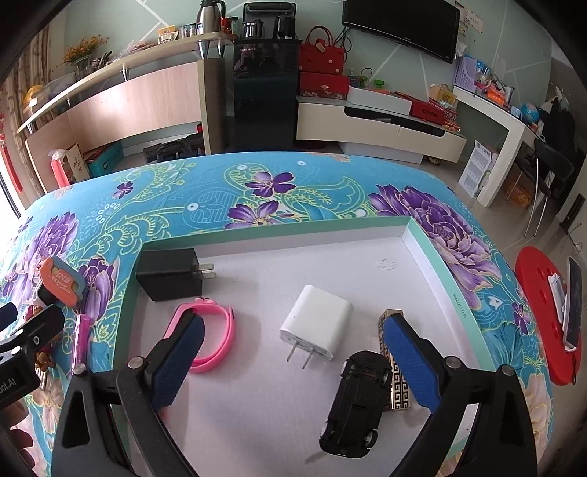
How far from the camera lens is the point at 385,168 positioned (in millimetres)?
351

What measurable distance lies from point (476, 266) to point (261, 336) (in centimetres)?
27.1

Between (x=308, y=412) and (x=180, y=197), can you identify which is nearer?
(x=308, y=412)

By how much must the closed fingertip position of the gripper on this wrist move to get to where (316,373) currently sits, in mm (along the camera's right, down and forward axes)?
(17, 53, 20)

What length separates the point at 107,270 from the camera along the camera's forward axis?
0.20 meters

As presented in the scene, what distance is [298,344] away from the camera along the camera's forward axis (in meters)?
0.15

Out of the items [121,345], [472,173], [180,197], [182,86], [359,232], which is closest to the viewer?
[121,345]

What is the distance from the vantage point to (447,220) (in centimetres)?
27.5

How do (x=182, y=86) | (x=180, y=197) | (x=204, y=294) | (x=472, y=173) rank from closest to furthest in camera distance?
(x=204, y=294)
(x=180, y=197)
(x=182, y=86)
(x=472, y=173)

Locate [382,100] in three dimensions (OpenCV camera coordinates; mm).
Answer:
(538, -912, 1046)

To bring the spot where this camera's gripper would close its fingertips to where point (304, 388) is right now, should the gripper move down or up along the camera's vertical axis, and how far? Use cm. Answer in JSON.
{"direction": "down", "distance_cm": 6.2}

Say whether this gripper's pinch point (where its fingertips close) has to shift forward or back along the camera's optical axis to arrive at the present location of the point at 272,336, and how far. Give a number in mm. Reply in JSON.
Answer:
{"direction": "forward", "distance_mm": 39}

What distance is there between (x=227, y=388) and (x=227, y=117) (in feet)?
5.00

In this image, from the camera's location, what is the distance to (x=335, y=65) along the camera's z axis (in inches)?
38.86

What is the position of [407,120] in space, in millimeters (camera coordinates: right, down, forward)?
(733, -840, 1117)

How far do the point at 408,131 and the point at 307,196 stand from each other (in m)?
1.33

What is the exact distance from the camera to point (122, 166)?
3.932 ft

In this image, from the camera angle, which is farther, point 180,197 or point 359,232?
point 180,197

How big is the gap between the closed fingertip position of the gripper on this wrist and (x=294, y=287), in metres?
0.07

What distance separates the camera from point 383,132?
3.817ft

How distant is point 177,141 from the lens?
87.8 centimetres

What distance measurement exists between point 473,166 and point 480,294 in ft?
5.22

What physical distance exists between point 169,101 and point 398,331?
4.950 ft

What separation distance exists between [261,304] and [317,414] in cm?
10.1

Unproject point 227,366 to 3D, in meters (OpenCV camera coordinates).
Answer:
(-0.049, 0.086, 0.149)

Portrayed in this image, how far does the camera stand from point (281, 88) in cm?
91.3

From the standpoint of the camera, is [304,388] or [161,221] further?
[161,221]
